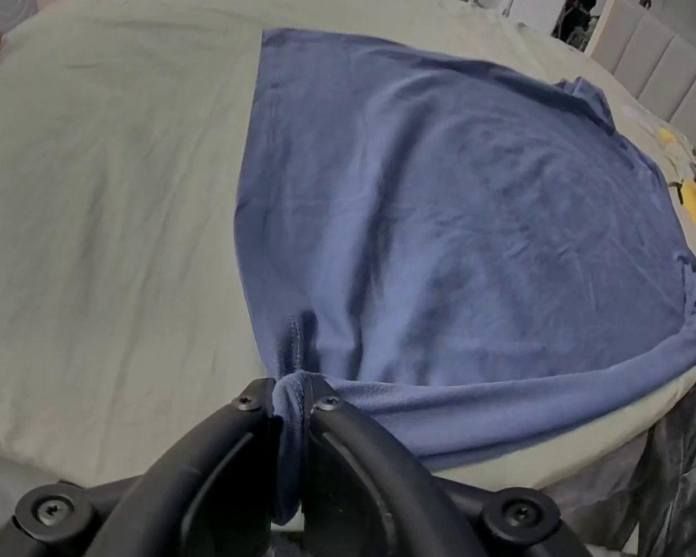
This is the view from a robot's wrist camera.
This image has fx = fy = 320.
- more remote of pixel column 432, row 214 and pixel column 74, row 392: pixel column 432, row 214
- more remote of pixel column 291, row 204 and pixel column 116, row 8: pixel column 116, row 8
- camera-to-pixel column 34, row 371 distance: 10.7 cm
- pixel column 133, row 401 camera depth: 12.2 cm
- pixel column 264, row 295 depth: 15.9 cm
